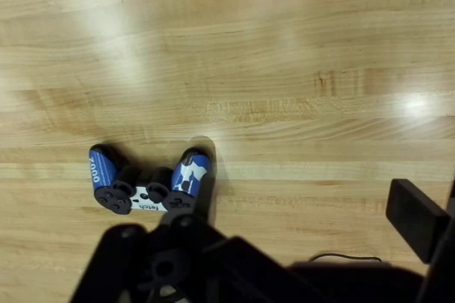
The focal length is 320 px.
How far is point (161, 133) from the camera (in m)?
0.380
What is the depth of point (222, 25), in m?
0.302
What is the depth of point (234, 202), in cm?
41.8
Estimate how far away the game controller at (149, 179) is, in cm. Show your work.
Physical size ≈ 13.7 cm
Opposite edges: (91, 179), (202, 179)
Size in the image = 202 − 91 = 111 px
Depth = focal length × physical size / size in the image = 320 × 13.7 / 111 = 39.5 cm
